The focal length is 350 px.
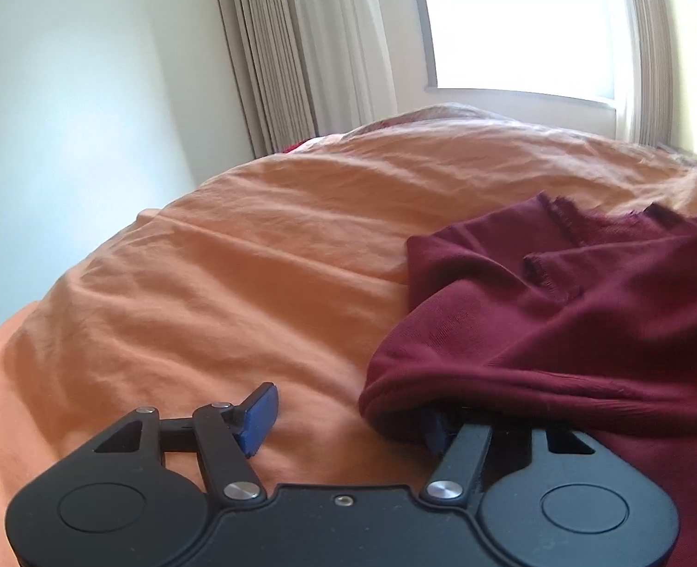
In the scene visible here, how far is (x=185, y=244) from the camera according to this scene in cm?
26.4

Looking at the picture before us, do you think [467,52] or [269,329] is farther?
[467,52]

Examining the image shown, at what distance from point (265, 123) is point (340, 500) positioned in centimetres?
270.2

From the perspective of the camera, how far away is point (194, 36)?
65.35 inches

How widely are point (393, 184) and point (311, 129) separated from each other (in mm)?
2318

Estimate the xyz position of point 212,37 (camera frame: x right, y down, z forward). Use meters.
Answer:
(-0.934, -1.744, 1.829)

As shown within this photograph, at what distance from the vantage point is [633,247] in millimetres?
199

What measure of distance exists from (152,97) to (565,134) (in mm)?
1904

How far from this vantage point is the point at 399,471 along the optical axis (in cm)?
12.8

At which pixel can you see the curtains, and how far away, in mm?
(294, 68), 2100 mm

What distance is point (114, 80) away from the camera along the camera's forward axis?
3.849ft

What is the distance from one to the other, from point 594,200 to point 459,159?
0.151 metres

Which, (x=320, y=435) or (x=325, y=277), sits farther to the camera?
(x=325, y=277)

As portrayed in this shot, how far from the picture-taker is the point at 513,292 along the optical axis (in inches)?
7.48

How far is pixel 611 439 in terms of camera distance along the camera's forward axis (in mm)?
75

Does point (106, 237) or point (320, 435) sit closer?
point (320, 435)

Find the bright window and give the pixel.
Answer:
(525, 35)

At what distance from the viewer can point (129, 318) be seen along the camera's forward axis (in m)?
0.195

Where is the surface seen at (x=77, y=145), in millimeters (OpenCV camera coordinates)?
(-1150, -618, 1057)
